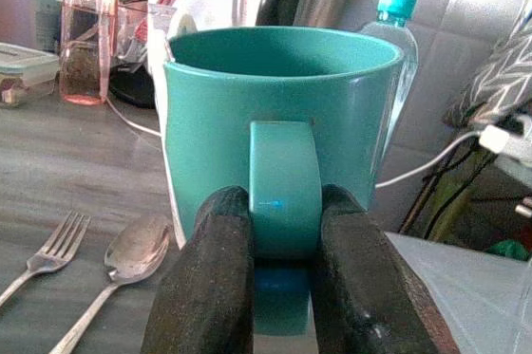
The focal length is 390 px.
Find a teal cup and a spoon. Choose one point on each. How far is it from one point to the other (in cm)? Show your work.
Teal cup: at (274, 111), depth ≈ 9.5 cm
Spoon: at (135, 255), depth ≈ 28.0 cm
Offset in the image plane ≈ 11.1 cm
Depth offset = 28.0 − 9.5 = 18.5 cm
Straight-line distance = √(offset in the image plane² + depth offset²) = √(11.1² + 18.5²) = 21.6 cm
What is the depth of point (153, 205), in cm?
36.8
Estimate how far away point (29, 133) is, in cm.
46.1
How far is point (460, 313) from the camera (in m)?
0.331
